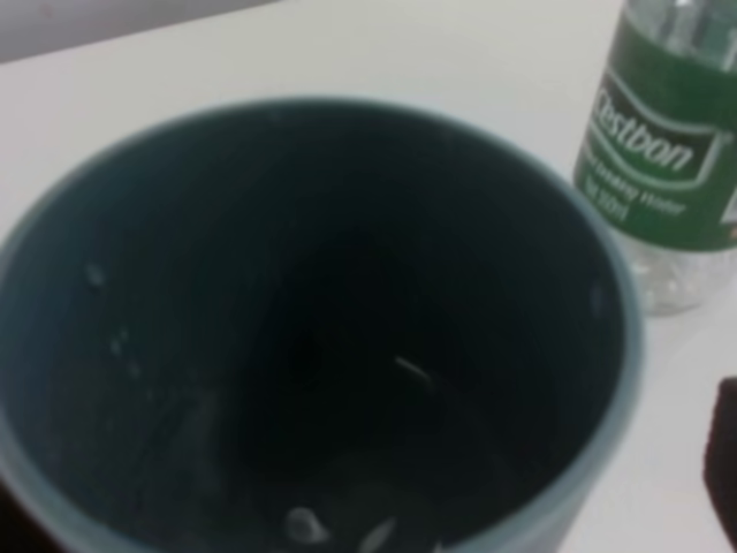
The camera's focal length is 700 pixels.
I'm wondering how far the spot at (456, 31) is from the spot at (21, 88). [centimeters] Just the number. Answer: 20.5
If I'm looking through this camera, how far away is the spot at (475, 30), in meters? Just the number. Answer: 0.360
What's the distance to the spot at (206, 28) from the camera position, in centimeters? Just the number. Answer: 34.6
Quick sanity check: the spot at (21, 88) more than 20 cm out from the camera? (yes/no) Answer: Yes.
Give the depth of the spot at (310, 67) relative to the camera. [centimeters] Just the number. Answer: 32.2
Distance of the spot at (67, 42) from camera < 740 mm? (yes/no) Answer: Yes.
